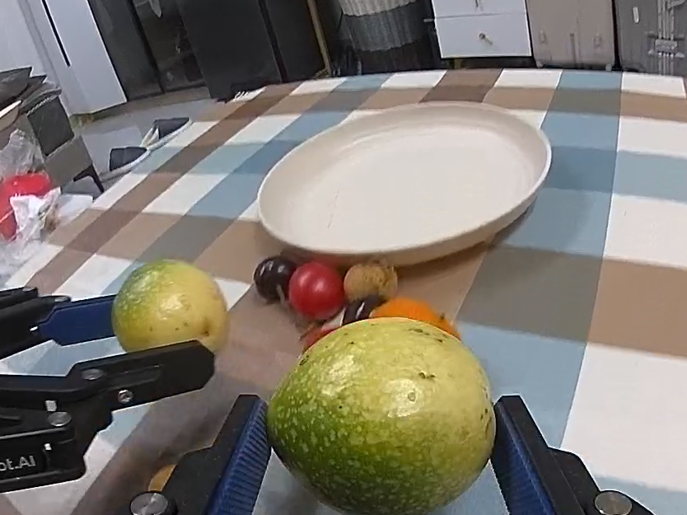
If a fog effect that thickens with distance were added to this image, which of the dark round fruit at (x=274, y=273) or the greener speckled fruit at (x=380, y=418) would look more washed out?
a. the greener speckled fruit
b. the dark round fruit
b. the dark round fruit
If the dark round fruit at (x=274, y=273) were exchanged with the yellow-green fruit at (x=170, y=302), would the dark round fruit at (x=274, y=273) have to travel leftward in the camera's view?
a. yes
b. no
a. yes
If the image is given a quarter turn clockwise, would the greener speckled fruit at (x=380, y=418) end up above or below the dark round fruit at (x=274, y=273)?
a. below
b. above
a. below
Turning the picture a quarter turn clockwise, is the greener speckled fruit at (x=380, y=418) then below or above the yellow-green fruit at (x=170, y=302)?
a. below
b. above
a. below
If I tell someone to run a cable straight from the camera to one object, which needs less cable, the dark round fruit at (x=274, y=273) or the greener speckled fruit at (x=380, y=418)?
a. the dark round fruit
b. the greener speckled fruit
b. the greener speckled fruit
If you cropped rows off the top of the photo one at a time, which of the greener speckled fruit at (x=380, y=418) or the yellow-green fruit at (x=170, y=302) would disappear first?
a. the greener speckled fruit
b. the yellow-green fruit
b. the yellow-green fruit
